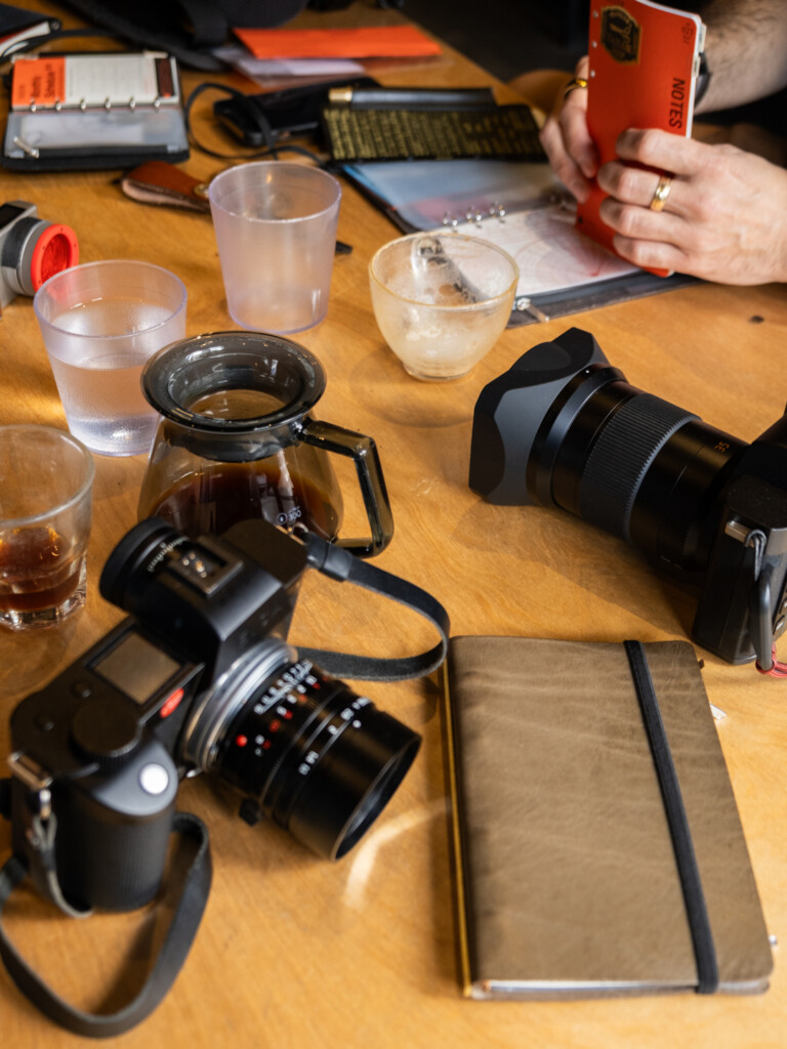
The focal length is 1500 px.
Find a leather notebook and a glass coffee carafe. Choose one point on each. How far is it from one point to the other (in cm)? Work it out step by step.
Leather notebook: pixel (593, 826), depth ≈ 66.4 cm
Glass coffee carafe: pixel (252, 443), depth ≈ 70.9 cm
Gap in the image plane ≈ 23.1 cm
Depth gap = 70.9 - 66.4 = 4.5 cm
Straight-line distance = sqrt(gap in the image plane^2 + depth gap^2) = sqrt(23.1^2 + 4.5^2) = 23.5 cm
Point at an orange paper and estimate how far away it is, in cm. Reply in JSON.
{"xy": [338, 42], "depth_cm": 124.5}
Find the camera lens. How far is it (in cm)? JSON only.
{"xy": [601, 452], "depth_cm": 77.9}
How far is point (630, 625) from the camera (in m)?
0.768
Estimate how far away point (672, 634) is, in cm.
76.5
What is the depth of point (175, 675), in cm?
62.5
